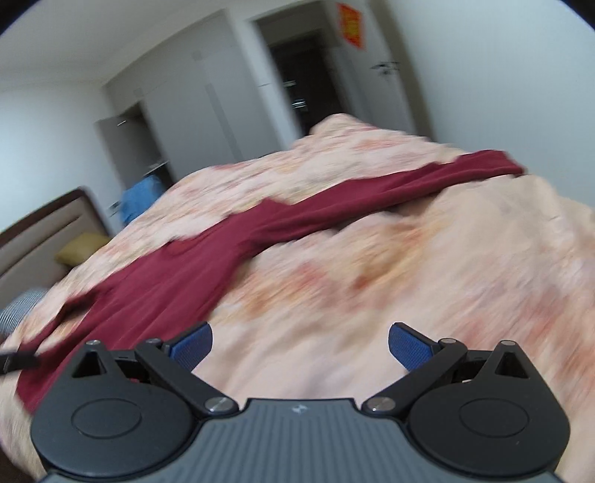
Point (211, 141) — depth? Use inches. 106.8 inches
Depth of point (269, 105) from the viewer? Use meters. 2.553 meters
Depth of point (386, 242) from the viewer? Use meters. 0.315 meters
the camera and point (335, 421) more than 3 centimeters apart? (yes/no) yes
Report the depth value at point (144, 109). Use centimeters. 250.9 centimeters
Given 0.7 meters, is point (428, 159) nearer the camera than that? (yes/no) yes
